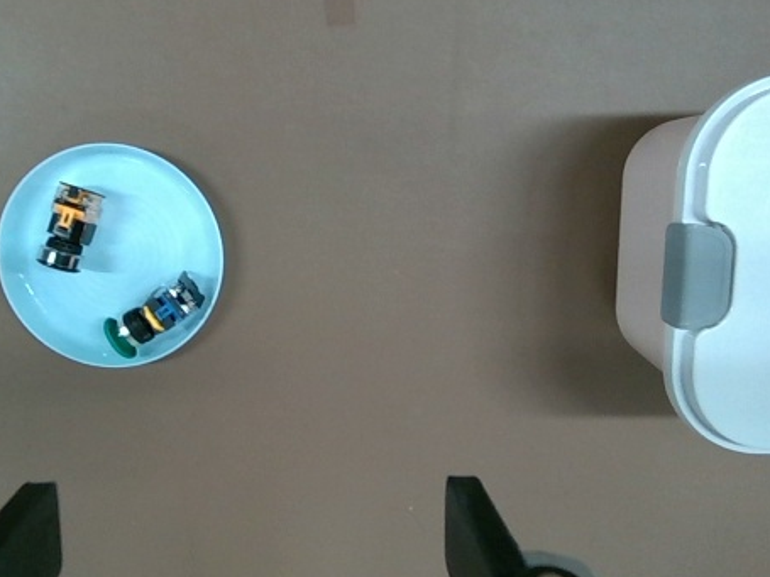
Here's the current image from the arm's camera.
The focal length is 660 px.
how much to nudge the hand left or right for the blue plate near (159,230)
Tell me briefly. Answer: Something like 0.105 meters to the left.
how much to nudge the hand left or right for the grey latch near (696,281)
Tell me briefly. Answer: Something like 0.244 meters to the right.
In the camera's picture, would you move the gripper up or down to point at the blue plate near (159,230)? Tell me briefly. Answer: Up.
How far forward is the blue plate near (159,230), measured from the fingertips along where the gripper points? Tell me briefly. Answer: The blue plate near (159,230): 0.384 meters.
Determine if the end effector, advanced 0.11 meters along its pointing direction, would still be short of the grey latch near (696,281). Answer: Yes
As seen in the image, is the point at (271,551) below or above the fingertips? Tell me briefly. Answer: The point at (271,551) appears below the fingertips in the image.
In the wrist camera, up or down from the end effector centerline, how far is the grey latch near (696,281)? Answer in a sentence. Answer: Offset is 0.022 meters up.
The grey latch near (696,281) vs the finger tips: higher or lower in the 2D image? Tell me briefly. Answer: In the 2D image, the grey latch near (696,281) appears higher than the finger tips.
